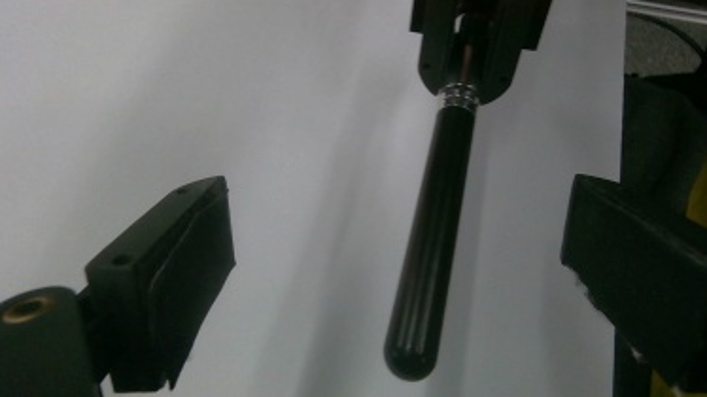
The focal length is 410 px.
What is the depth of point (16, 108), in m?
0.205
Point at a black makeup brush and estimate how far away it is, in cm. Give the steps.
Position in the image: (437, 227)
Opposite edges: (426, 165), (466, 173)
Apparent size = sqrt((466 - 426)^2 + (173 - 165)^2) = 41 px
Actual size: about 1.1 cm
Depth = focal length * actual size / apparent size = 410 * 1.1 / 41 = 11.0 cm
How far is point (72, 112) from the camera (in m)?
0.203
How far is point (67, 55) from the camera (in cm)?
21.9
